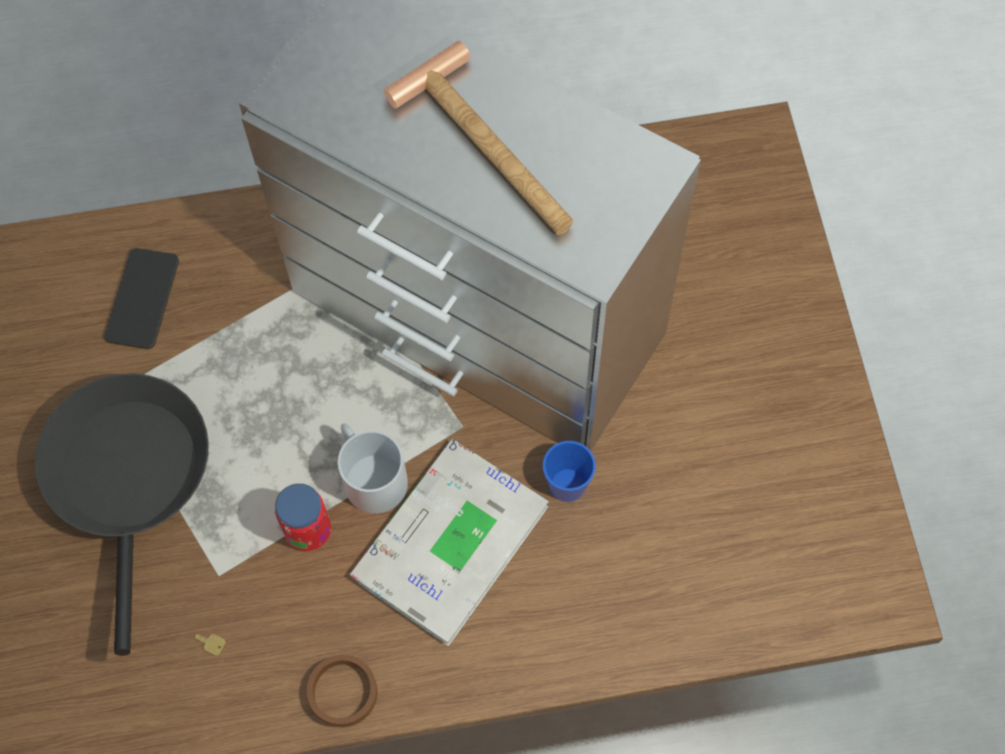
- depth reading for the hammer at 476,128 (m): 1.84
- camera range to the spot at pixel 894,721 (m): 2.76
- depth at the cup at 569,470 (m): 2.21
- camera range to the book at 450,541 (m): 2.15
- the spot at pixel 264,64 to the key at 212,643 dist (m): 1.57
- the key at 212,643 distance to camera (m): 2.12
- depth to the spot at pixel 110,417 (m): 2.25
